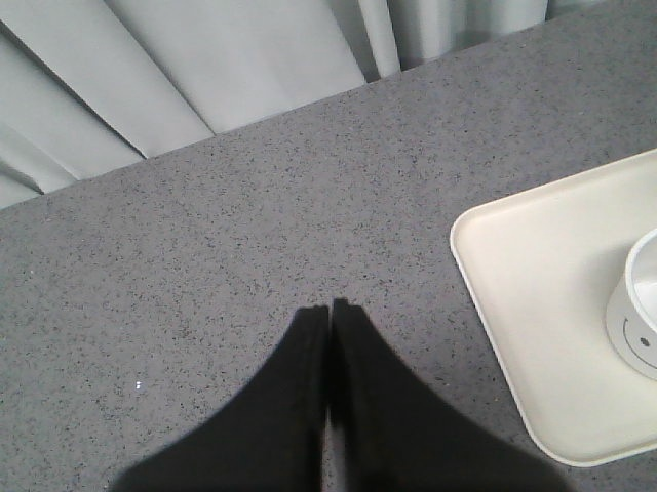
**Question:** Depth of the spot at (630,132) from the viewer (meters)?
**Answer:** 0.472 m

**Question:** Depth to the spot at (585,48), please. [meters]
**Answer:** 0.533 m

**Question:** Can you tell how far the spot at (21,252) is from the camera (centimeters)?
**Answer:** 58.4 cm

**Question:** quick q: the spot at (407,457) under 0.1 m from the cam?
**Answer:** yes

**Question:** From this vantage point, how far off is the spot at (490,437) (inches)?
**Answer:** 2.7 in

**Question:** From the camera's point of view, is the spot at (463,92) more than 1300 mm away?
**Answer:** no

